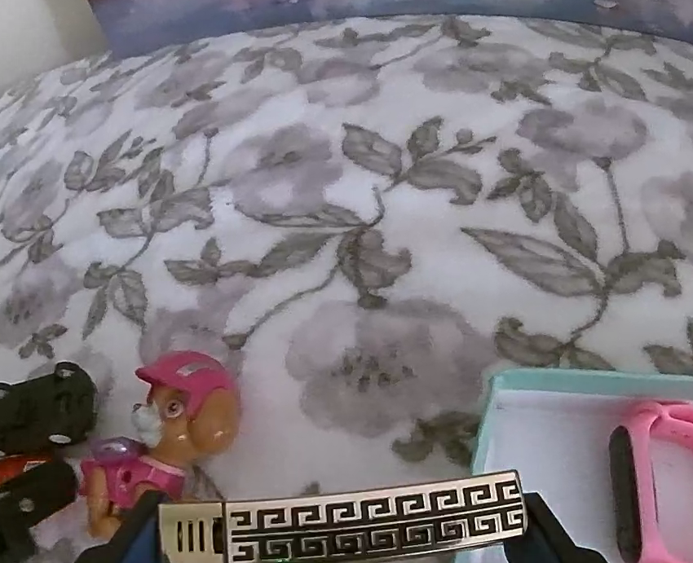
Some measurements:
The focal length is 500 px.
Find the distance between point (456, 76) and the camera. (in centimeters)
Its depth is about 27.2cm.
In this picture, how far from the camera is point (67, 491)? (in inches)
6.3in, roughly.
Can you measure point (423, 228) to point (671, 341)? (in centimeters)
Estimated: 11.4cm.
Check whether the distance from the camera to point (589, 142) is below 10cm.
Nope
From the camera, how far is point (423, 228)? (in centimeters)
I'd say 21.6cm.
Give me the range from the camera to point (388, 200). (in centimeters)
Roughly 22.9cm from the viewpoint.
